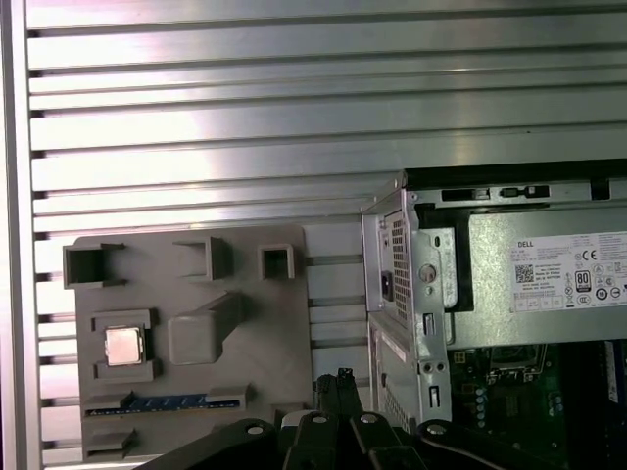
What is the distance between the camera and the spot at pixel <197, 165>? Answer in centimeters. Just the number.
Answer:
37.7
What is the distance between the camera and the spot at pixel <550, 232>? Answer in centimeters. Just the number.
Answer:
22.0
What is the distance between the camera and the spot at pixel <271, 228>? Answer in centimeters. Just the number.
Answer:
37.2
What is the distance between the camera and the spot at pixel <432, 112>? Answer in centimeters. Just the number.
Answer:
38.4
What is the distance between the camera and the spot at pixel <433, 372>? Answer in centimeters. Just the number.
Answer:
20.3
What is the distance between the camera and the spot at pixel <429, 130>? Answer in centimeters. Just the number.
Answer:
38.3
